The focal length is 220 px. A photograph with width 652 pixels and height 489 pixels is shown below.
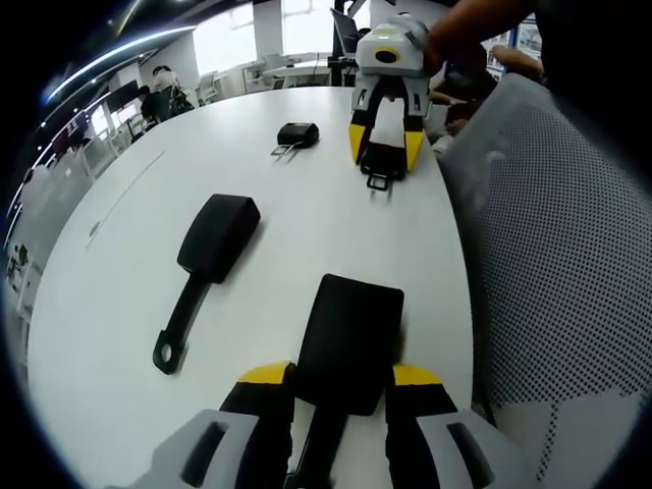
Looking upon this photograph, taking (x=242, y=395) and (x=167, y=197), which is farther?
(x=167, y=197)

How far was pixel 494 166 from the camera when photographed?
0.159m

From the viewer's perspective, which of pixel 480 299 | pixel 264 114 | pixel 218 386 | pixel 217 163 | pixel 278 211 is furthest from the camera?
pixel 264 114

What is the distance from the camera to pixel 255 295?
0.150 m

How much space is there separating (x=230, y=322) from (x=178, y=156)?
1.253 feet

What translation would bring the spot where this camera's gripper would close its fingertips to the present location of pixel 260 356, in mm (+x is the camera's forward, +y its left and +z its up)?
(10, 53, -5)

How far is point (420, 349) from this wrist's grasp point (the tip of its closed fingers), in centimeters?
5.3

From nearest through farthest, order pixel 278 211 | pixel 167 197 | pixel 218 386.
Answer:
1. pixel 218 386
2. pixel 278 211
3. pixel 167 197

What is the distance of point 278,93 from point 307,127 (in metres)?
0.461

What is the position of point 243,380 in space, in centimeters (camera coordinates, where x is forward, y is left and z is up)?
(8.0, 4.2, -5.5)

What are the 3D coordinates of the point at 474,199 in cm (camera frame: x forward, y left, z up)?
(18.9, -14.8, 6.5)

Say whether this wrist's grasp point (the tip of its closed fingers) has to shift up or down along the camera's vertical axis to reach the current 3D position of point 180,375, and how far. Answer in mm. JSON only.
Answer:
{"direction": "down", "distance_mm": 27}

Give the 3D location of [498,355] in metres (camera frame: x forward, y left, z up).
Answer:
(0.115, -0.122, -0.071)

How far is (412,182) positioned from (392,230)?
81 millimetres

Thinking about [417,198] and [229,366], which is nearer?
[229,366]

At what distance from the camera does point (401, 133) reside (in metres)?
0.298

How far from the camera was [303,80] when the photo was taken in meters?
1.672

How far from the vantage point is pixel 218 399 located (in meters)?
0.106

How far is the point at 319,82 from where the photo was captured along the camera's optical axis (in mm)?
1766

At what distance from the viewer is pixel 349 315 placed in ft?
0.351

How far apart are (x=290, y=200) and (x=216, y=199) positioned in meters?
0.073

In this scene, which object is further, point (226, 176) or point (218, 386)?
point (226, 176)

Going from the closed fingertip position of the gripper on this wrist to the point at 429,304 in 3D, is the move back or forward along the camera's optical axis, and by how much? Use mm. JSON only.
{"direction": "forward", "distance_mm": 28}

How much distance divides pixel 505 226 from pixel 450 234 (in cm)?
5.5

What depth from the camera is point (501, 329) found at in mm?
122

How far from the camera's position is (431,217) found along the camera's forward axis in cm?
19.1

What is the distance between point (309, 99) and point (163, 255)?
1.628ft
